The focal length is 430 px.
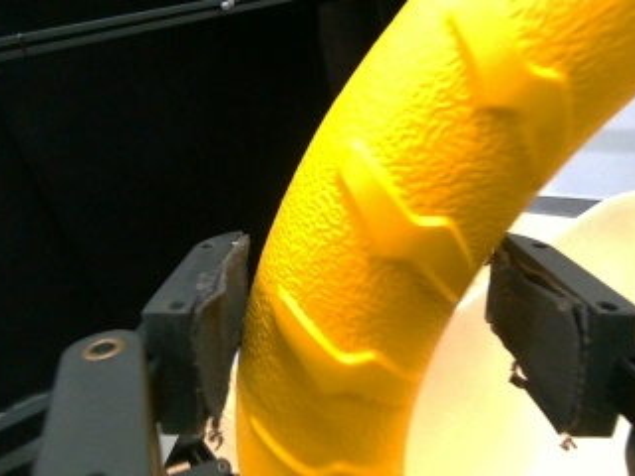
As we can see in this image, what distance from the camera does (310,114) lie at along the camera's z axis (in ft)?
4.346

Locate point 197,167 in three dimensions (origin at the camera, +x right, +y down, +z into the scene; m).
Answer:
(-0.306, -0.180, 1.113)

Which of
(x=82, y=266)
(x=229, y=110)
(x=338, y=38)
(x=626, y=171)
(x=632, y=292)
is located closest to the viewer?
(x=632, y=292)

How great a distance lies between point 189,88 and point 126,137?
0.647 ft

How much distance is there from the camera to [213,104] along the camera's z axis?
43.57 inches

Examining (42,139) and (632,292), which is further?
(42,139)

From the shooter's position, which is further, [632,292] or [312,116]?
[312,116]

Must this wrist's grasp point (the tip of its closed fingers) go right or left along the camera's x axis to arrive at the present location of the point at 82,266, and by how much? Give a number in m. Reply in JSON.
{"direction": "left", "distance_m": 0.539}

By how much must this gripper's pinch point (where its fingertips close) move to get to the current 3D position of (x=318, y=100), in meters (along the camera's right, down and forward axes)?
(-0.008, -0.433, 1.220)

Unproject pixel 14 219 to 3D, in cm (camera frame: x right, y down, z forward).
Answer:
(-60.7, -3.8, 87.9)

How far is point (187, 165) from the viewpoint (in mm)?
1096

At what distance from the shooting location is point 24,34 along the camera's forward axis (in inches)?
30.44

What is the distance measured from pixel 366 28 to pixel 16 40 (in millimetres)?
954

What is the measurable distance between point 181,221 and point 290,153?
0.389 m

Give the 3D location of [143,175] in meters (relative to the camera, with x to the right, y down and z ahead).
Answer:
(-0.408, -0.148, 1.028)

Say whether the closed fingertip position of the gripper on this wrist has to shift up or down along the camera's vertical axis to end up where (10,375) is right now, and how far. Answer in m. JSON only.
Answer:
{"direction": "down", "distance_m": 0.288}

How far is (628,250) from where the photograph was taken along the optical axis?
0.747ft

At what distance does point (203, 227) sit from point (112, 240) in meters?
0.229

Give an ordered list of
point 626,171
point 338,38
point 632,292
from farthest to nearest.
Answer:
point 626,171, point 338,38, point 632,292

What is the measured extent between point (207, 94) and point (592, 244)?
103.2 centimetres

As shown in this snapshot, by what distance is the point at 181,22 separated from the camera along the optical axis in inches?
36.88

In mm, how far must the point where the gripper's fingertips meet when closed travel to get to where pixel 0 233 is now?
988

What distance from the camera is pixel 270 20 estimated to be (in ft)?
3.811

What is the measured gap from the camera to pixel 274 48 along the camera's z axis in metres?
1.188

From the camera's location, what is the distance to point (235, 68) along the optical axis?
1.123 metres

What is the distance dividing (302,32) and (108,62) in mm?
555

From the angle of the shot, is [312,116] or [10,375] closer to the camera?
[10,375]
